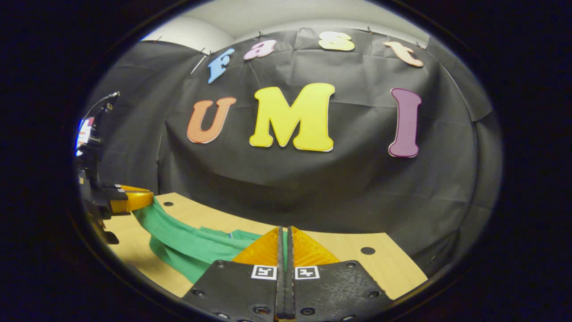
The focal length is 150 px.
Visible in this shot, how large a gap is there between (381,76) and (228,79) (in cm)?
84.3

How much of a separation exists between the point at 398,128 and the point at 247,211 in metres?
0.76

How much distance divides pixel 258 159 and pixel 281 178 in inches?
5.35

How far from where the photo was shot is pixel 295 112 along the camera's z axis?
54.0 cm

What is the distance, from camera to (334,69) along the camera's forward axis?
1.563 feet

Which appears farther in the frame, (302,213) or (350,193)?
(302,213)

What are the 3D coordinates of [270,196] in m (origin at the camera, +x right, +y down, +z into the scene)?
(-0.071, 0.150, 0.582)

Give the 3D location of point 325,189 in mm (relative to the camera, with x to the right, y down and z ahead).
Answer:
(145, 107, 520)

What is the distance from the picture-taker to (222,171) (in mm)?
622

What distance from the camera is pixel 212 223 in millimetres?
476

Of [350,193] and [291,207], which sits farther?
[291,207]

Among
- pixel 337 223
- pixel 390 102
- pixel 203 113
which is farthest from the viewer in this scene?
pixel 203 113

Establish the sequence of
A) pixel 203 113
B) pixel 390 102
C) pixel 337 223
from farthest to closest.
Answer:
pixel 203 113 > pixel 337 223 > pixel 390 102

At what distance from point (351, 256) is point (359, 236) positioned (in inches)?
6.48

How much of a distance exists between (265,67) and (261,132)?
445 mm

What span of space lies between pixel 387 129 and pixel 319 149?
279 millimetres

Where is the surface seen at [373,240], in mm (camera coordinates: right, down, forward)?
(346, 345, 413)

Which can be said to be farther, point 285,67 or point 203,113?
point 203,113

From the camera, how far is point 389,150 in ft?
1.38

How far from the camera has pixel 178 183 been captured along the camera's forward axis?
27.88 inches

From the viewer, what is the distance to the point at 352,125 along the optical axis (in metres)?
0.46

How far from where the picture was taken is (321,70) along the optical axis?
0.50 meters

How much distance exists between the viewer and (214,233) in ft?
1.30
